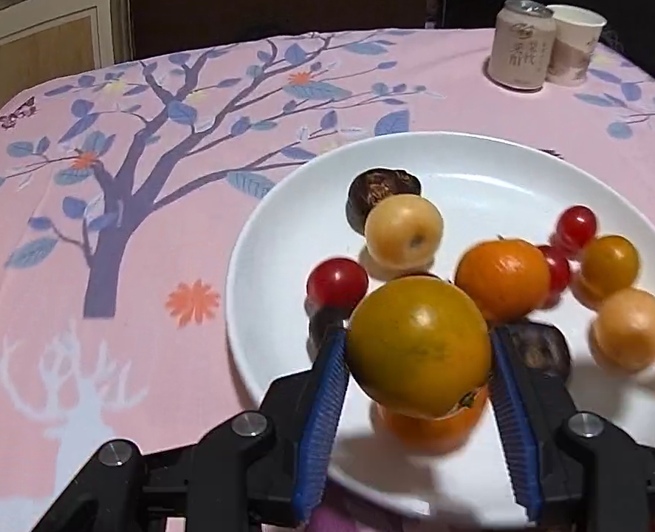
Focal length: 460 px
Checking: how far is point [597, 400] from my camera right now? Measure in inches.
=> Close to 7 inches.
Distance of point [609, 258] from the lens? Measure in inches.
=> About 8 inches from the camera.
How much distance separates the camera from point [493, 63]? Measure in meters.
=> Somewhere near 0.43 meters.
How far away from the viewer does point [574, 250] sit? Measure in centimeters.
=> Looks like 25 centimeters.
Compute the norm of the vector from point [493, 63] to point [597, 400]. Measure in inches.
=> It comes to 15 inches.
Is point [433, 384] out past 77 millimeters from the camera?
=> yes
